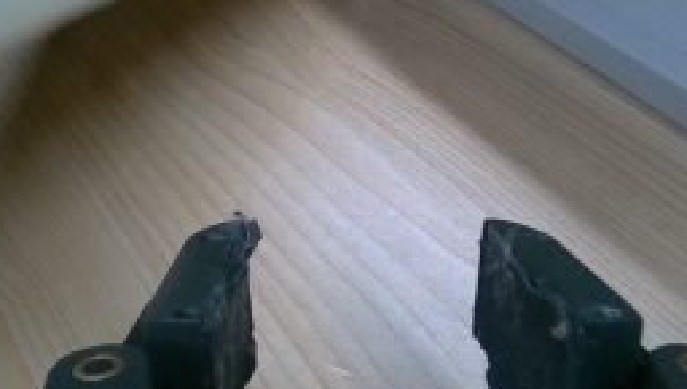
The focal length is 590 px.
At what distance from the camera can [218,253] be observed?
88mm

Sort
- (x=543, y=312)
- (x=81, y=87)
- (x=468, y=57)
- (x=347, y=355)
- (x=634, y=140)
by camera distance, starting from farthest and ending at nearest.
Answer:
(x=81, y=87) → (x=468, y=57) → (x=634, y=140) → (x=347, y=355) → (x=543, y=312)

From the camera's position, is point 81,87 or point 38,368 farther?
point 81,87

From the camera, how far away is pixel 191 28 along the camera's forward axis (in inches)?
8.88

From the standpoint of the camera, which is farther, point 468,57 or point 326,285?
point 468,57

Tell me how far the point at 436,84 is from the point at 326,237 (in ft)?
0.21

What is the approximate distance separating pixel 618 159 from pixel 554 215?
26 mm

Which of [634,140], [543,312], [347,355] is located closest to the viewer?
[543,312]

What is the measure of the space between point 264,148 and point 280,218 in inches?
1.08

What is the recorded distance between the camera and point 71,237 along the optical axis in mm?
182

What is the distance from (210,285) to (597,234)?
11.5cm

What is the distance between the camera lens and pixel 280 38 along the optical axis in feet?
0.70

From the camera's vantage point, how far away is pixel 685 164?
16.3cm

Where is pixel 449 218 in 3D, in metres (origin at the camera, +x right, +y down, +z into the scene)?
(0.029, 0.007, 0.165)

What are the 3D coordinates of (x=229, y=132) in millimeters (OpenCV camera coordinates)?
(-38, -20, 195)

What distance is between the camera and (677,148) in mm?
166

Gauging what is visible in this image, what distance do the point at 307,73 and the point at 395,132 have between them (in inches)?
1.62

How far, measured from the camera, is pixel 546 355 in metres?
0.08

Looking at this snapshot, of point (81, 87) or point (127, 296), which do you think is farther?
point (81, 87)

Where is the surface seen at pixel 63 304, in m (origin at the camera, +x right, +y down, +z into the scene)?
(-0.084, 0.033, 0.169)

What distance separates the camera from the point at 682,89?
0.17 m

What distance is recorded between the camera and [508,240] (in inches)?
3.67

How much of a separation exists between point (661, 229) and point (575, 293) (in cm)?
9.3
